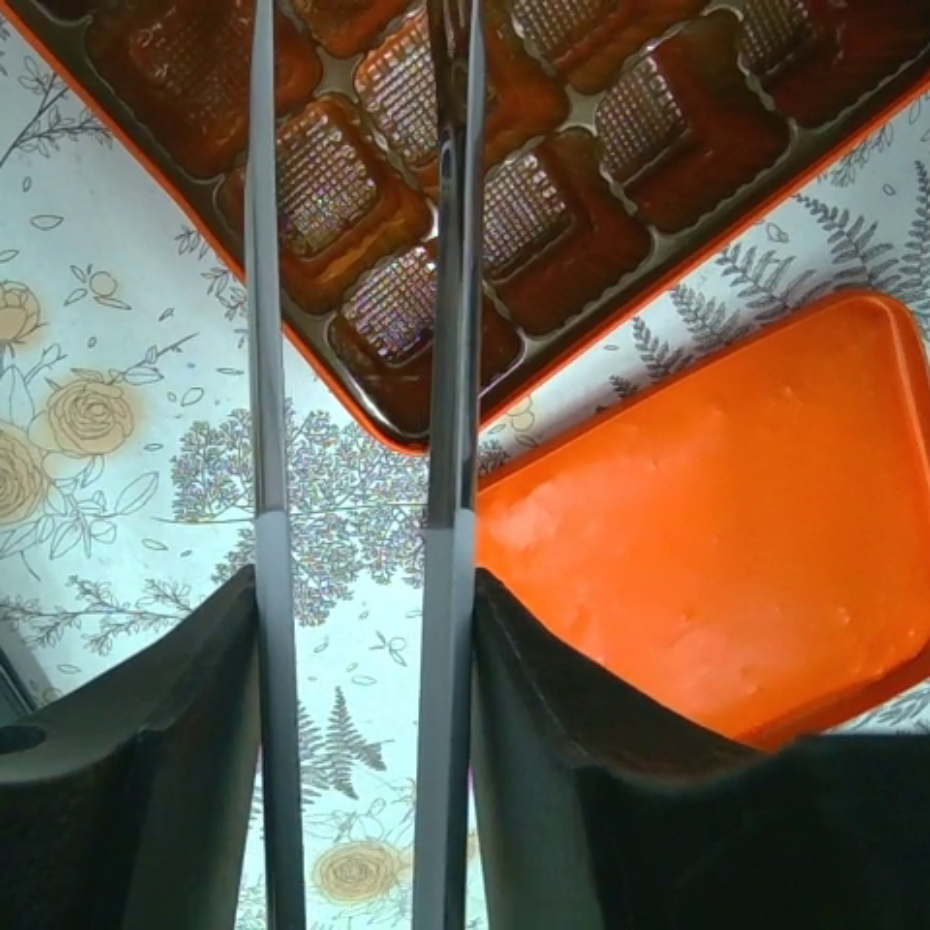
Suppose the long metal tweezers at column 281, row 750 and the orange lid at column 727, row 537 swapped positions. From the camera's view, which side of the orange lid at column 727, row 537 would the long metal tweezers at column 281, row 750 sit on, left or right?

right

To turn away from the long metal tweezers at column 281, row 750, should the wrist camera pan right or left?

right

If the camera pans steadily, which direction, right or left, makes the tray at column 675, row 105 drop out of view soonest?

left

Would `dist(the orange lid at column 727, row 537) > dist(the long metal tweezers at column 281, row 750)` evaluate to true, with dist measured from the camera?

yes

